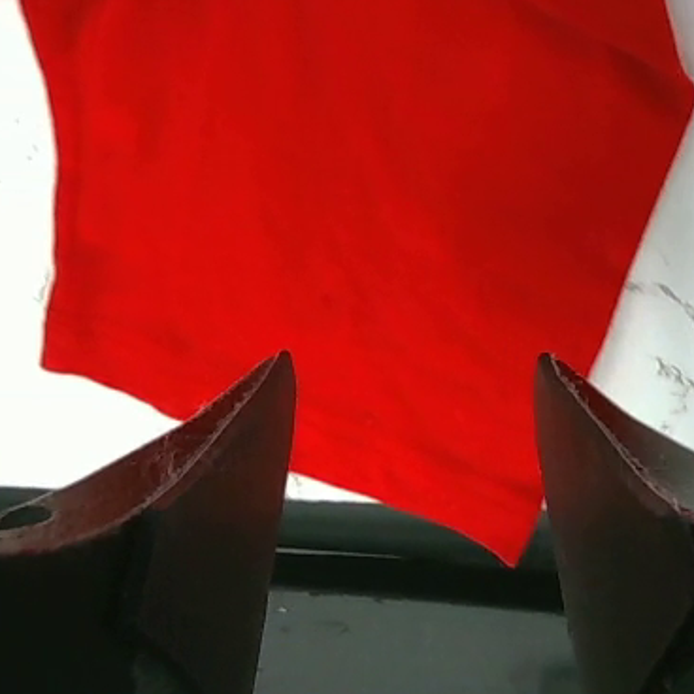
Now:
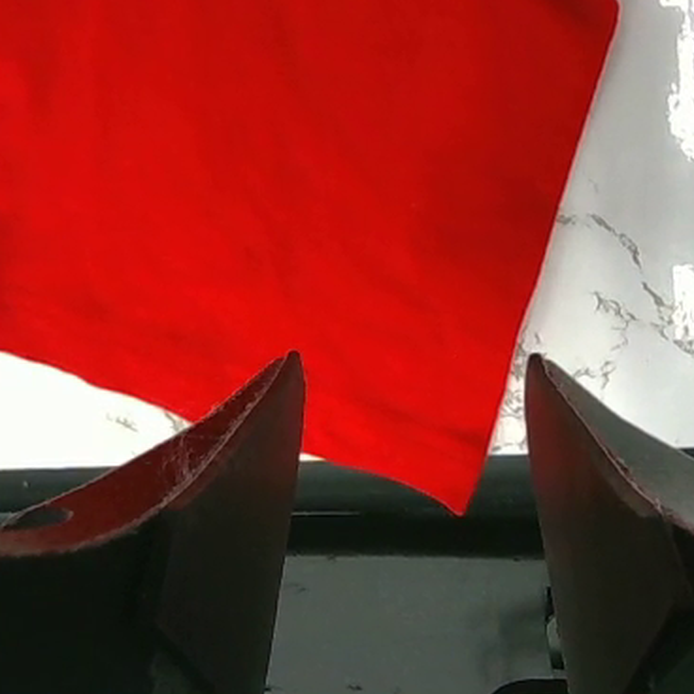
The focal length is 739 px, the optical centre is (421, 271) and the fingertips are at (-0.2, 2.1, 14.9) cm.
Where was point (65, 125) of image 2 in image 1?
[166, 170]
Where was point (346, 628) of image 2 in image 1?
[385, 672]
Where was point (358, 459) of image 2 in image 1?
[414, 504]
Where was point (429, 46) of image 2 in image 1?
[514, 119]
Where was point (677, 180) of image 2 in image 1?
out of view
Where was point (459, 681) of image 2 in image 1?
out of view
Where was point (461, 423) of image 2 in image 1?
[517, 475]
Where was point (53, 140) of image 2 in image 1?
[154, 183]
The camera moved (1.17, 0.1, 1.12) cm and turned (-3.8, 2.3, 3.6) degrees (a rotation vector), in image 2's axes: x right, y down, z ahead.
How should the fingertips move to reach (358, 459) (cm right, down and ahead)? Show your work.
Match in image 1: (414, 504)
Lens distortion: small
Corrected for the turn = (414, 504) rotated by (3.8, -2.3, -3.6) degrees = (398, 452)
Parallax in x = 398 − 358 = 40 px
Pixels from centre = 398 − 421 = -23 px
Depth = (focal length × move right − pixels from centre × move ahead) / parallax = (739 × 1.17 − (-23) × 1.12) / 40 = (864.63 − (-25.76)) / 40 = 890.39 / 40 = 22.3 cm
Right of the camera = (x − centre x) × depth / focal length = (358 − 421) × 22.3 / 739 = -1.9 cm
Down from the camera = (y − centre y) × depth / focal length = (459 − 271) × 22.3 / 739 = 5.7 cm
From the fingertips = (right, down, depth) − fingertips = (-1.9, 5.7, 22.3) − (-0.2, 2.1, 14.9) = (-1.7, 3.6, 7.4) cm
If I closed now, would that point be between the fingertips? no
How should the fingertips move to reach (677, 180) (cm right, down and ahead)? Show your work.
Match in image 1: out of view, so can't triangulate
Depth by eye ≈ 17.1 cm
Right of the camera = (x − centre x) × depth / focal length = (677 − 421) × 17.1 / 739 = 5.9 cm
Down from the camera = (y − centre y) × depth / focal length = (180 − 271) × 17.1 / 739 = -2.1 cm
From the fingertips = (right, down, depth) − fingertips = (5.9, -2.1, 17.1) − (-0.2, 2.1, 14.9) = (6.1, -4.2, 2.2) cm
If I closed now, would that point be between the fingertips? no
